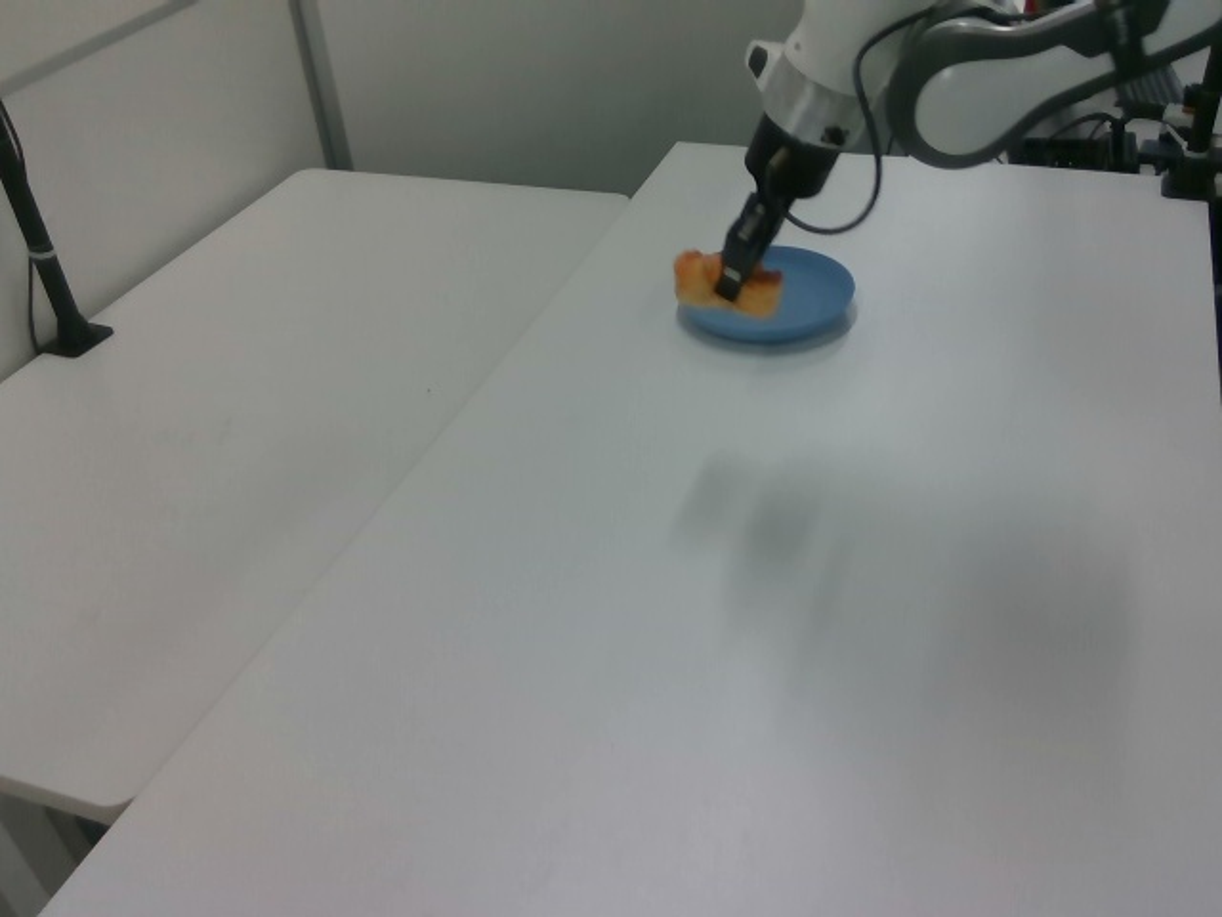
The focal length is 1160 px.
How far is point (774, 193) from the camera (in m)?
1.00
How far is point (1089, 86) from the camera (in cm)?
80.9
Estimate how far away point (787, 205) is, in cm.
104.5
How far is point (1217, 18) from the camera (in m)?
0.78
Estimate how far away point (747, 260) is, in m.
1.03
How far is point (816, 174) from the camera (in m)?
0.98
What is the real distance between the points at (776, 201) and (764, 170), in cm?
2.9
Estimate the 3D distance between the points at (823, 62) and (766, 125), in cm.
8.4
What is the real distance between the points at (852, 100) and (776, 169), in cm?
8.7
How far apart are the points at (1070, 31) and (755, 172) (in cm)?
28.4
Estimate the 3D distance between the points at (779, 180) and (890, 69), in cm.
12.4
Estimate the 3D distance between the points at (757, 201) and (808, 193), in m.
0.04
